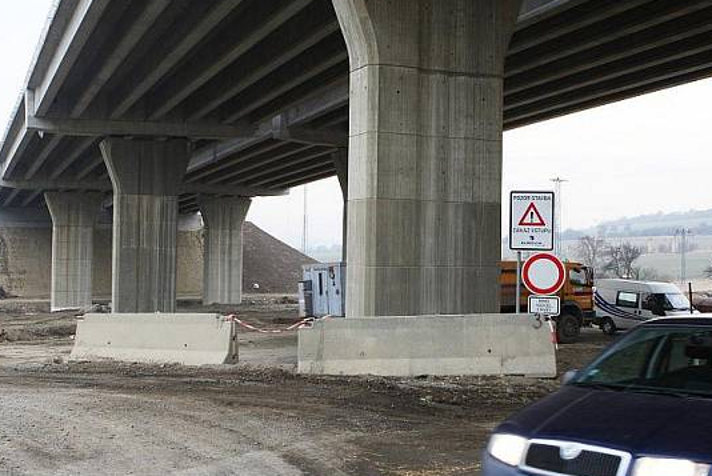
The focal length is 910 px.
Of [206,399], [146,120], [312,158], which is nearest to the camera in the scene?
[206,399]

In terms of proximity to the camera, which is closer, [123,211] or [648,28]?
[648,28]

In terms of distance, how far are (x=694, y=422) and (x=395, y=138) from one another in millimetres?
10159

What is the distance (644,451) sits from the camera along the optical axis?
4.76 metres

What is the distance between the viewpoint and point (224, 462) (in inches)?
329

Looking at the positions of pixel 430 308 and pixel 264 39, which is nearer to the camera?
pixel 430 308

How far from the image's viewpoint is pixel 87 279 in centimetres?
5924

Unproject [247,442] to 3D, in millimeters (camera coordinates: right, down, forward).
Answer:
(-1107, 2072, 9245)

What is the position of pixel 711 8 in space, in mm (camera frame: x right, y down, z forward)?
(8812, -5696, 22605)

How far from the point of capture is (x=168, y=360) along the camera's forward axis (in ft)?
54.0

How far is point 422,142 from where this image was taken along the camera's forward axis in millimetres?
15048

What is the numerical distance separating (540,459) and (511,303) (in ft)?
71.1

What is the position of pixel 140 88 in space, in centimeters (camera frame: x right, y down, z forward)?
(-735, -509, 3051)

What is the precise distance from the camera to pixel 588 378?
239 inches

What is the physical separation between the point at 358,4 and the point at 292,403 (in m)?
6.80

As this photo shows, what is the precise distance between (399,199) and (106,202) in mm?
65640

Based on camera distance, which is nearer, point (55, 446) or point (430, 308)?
point (55, 446)

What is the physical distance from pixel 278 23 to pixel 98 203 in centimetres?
4467

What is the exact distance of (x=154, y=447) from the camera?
9.13m

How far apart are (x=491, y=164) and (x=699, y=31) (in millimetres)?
10911

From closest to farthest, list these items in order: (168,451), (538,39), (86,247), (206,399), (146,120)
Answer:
(168,451)
(206,399)
(538,39)
(146,120)
(86,247)

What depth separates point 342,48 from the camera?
83.0 ft

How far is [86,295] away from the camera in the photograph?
59150 mm
